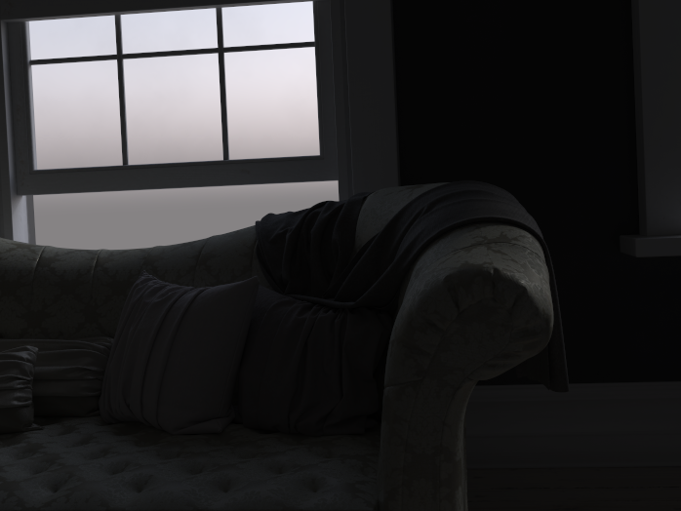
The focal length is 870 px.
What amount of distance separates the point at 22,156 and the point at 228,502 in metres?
2.21

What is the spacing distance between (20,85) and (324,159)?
1317 millimetres

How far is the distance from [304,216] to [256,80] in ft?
2.95

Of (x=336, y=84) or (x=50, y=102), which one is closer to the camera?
(x=336, y=84)

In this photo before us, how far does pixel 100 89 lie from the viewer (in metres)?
3.60

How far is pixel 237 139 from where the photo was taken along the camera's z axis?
3.54 meters

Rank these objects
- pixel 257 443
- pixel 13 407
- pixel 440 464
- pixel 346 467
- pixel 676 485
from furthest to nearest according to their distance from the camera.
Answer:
1. pixel 676 485
2. pixel 13 407
3. pixel 257 443
4. pixel 346 467
5. pixel 440 464

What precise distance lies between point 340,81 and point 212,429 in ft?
5.05

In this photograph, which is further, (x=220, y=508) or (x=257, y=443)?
(x=257, y=443)

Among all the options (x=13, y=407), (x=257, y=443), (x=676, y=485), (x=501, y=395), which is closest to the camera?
(x=257, y=443)

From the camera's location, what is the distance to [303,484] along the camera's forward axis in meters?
2.03

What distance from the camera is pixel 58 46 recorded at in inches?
142

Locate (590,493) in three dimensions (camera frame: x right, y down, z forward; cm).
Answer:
(90, 86, 312)

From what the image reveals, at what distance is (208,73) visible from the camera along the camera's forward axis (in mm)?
3534

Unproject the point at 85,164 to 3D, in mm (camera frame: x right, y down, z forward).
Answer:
(-1063, -381, 3627)

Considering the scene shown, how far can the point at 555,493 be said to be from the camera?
314cm

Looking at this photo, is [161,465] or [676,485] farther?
[676,485]

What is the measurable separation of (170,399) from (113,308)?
587 millimetres

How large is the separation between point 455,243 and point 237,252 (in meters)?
1.05

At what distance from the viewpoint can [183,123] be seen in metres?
3.56

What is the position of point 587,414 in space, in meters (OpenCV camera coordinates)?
(0.98, 0.63, 3.43)

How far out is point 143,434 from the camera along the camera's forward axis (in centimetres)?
250

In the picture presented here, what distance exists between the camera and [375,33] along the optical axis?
3326 mm
